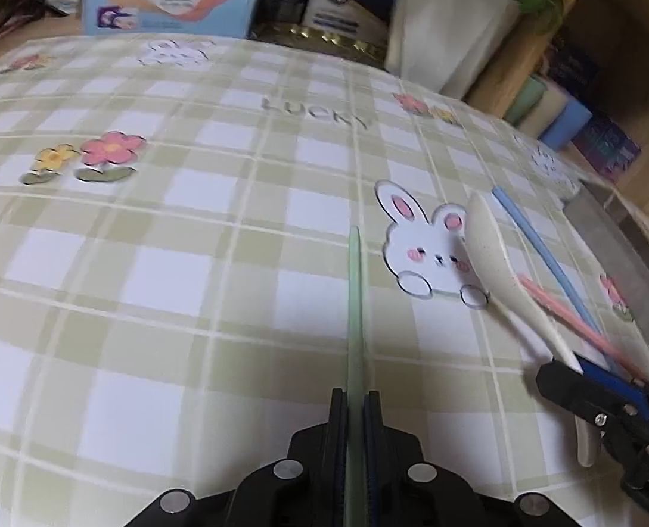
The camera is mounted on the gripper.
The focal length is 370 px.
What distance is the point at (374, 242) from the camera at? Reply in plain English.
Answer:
The depth is 19.5 centimeters.
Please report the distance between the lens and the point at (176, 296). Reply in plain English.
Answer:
That's 14.3 centimeters.
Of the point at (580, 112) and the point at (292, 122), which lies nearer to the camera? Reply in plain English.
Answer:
The point at (292, 122).
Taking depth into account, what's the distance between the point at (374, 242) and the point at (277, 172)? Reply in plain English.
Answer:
Around 7.2 centimeters, point to point.
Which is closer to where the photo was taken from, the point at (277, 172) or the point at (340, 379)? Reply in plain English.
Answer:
The point at (340, 379) is the nearer one.
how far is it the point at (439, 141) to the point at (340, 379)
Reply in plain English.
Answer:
Somewhere around 25.9 centimeters.
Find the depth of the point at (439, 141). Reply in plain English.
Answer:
31.5 centimeters from the camera.
